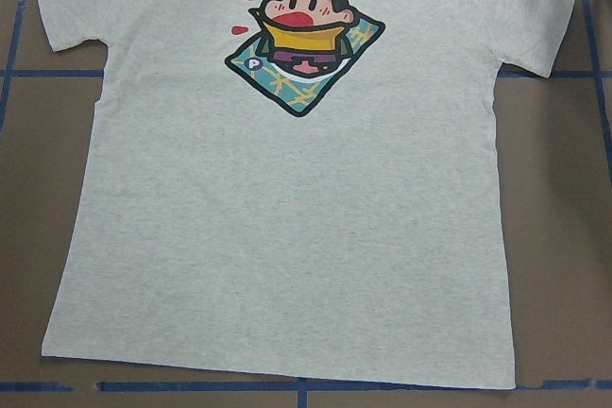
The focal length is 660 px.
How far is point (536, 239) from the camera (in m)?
0.822
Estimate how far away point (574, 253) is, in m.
0.819
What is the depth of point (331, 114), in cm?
87.2
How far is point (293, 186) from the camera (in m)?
0.839
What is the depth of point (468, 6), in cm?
93.7
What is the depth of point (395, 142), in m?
0.855
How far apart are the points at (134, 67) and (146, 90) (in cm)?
3.6
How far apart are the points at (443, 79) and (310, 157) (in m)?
0.212
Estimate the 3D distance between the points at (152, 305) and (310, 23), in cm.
43.2
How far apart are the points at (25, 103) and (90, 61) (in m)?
0.101
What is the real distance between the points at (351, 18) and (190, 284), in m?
0.425
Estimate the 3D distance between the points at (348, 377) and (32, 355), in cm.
36.5
